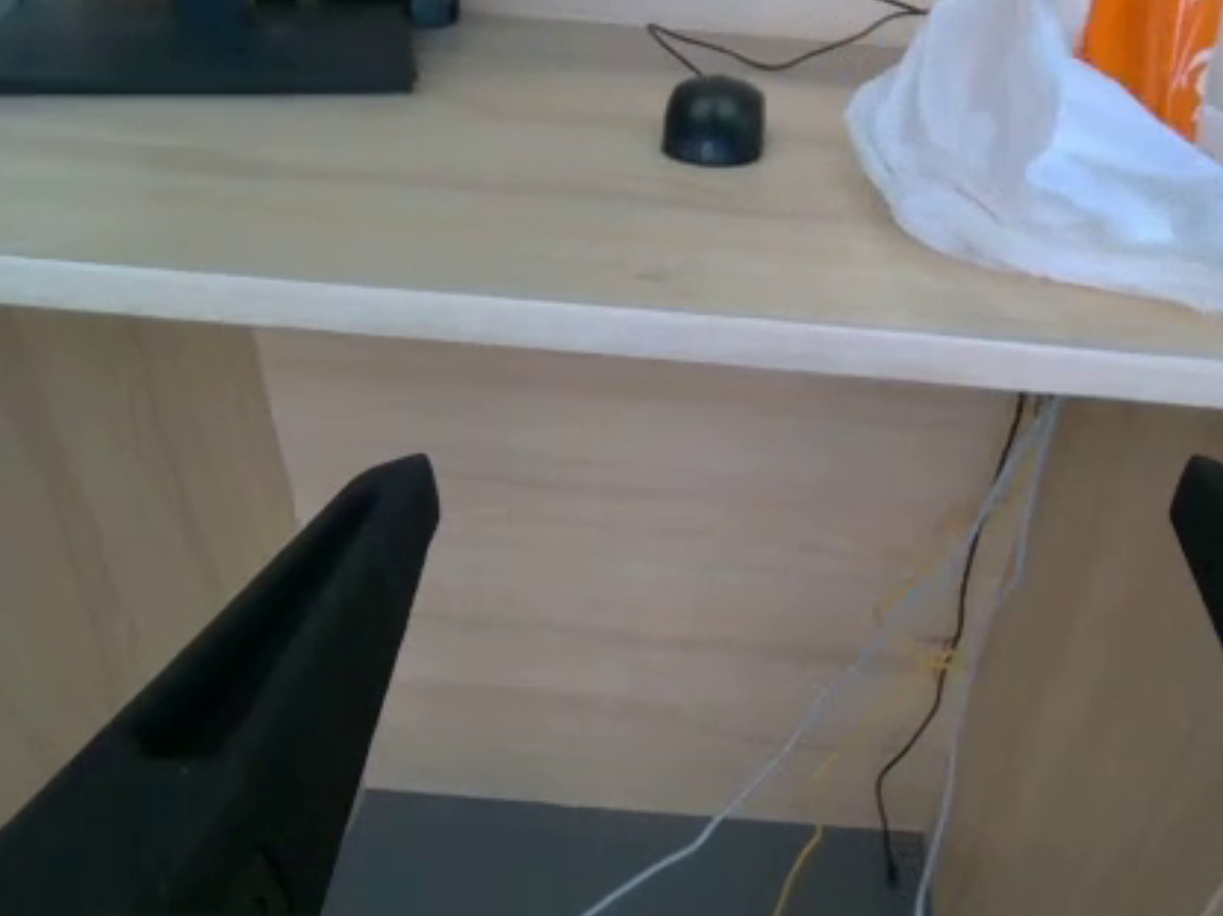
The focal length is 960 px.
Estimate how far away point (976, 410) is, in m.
0.850
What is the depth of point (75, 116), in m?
0.471
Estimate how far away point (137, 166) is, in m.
0.423
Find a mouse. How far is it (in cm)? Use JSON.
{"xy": [714, 113], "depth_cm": 46.0}
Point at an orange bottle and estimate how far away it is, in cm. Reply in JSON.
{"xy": [1150, 33], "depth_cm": 40.4}
